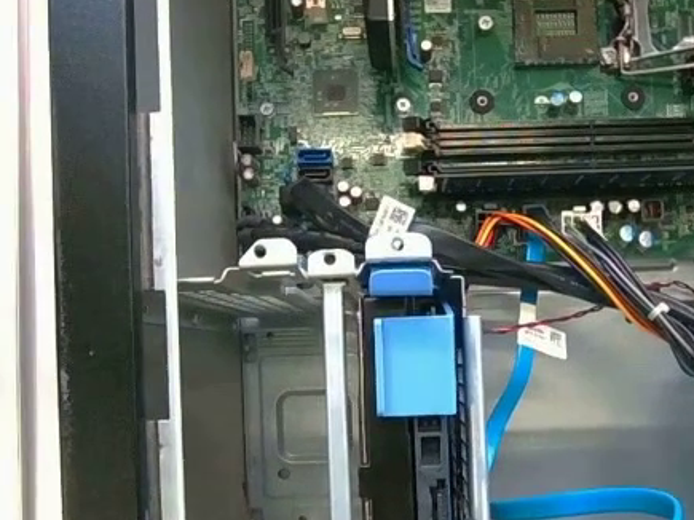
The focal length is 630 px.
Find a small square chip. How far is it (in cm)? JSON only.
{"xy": [554, 13], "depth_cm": 31.2}
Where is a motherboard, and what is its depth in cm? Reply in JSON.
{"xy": [441, 80], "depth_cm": 31.1}
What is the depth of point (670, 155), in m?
0.31
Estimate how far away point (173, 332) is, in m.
0.16
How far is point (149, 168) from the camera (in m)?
0.16
